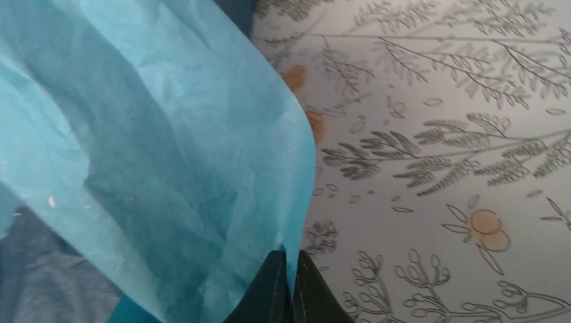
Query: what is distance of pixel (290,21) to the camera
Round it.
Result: ~21cm
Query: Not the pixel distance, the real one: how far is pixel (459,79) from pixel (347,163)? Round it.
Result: ~7cm
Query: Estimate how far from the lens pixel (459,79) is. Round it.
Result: ~14cm
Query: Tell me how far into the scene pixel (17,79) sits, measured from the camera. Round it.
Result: ~14cm
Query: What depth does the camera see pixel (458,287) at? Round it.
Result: ~12cm
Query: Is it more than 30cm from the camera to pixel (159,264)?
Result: no
